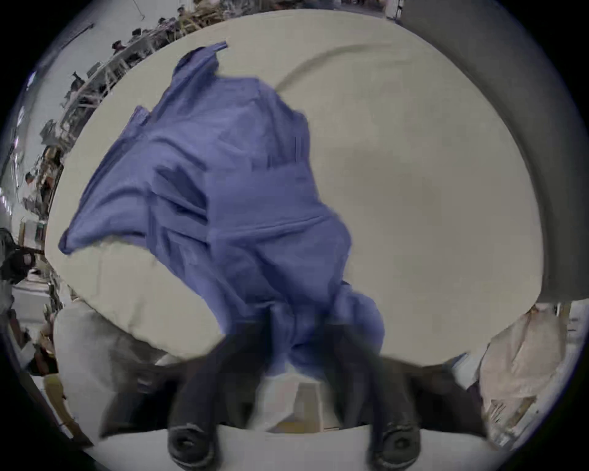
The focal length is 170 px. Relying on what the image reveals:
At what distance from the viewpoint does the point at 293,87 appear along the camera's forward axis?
17.9cm

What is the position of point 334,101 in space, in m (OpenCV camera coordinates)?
(0.049, -0.167, 0.171)

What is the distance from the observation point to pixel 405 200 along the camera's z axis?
163mm

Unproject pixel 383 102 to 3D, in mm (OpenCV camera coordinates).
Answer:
(119, -177, 168)

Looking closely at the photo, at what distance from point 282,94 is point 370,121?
117mm

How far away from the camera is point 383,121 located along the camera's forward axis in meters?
0.164

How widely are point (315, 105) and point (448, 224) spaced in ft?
0.712

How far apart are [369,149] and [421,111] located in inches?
5.29

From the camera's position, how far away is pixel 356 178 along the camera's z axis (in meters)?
0.167

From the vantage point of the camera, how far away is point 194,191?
145mm

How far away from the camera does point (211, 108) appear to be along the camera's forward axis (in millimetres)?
135

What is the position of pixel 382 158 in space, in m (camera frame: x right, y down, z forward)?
(0.096, -0.084, 0.163)

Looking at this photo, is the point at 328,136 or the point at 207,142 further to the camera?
the point at 328,136

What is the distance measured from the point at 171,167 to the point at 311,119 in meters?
0.166

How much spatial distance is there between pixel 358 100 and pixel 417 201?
0.146 metres

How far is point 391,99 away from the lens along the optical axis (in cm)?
16.9

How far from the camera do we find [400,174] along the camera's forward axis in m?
0.164

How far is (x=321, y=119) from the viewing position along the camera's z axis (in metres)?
0.173

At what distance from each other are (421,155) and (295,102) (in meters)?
0.169
